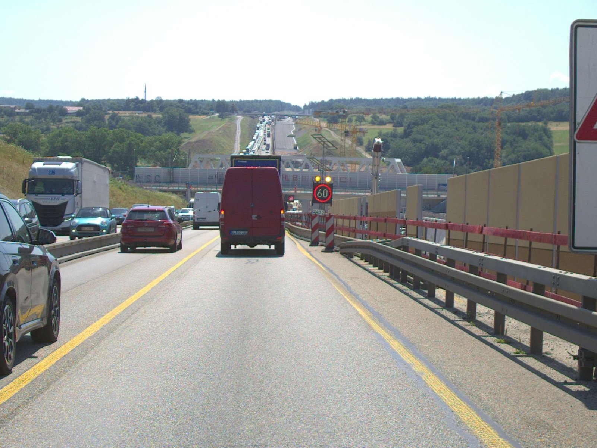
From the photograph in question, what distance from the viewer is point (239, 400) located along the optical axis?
32.5 ft

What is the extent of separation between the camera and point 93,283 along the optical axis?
23.9 m

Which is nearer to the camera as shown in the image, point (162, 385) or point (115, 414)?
point (115, 414)

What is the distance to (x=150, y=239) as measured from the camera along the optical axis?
3922 centimetres

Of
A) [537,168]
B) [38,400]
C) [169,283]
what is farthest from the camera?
[537,168]

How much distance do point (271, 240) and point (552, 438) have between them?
1142 inches

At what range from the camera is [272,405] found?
9.73 meters

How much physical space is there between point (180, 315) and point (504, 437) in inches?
363

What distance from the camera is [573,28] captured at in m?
11.1

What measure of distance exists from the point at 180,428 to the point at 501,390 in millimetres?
3188

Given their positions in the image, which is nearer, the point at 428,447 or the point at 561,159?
the point at 428,447

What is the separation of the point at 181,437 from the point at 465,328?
27.1 feet

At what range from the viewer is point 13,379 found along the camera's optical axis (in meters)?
10.8

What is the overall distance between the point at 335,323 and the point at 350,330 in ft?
2.61

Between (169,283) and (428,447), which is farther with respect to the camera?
(169,283)

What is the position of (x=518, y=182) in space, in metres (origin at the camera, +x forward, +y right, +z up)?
(40.63, 6.98, 1.32)

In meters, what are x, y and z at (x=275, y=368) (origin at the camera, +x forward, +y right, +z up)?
(11.90, -0.21, -1.34)

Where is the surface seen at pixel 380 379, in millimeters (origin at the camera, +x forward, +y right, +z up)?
(11235, 720, -1358)

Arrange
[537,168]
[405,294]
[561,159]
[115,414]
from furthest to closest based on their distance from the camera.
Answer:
[537,168], [561,159], [405,294], [115,414]

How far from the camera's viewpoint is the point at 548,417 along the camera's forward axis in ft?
30.5

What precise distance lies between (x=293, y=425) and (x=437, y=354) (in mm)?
4680

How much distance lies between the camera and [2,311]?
34.2 ft

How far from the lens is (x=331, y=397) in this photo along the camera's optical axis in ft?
33.0
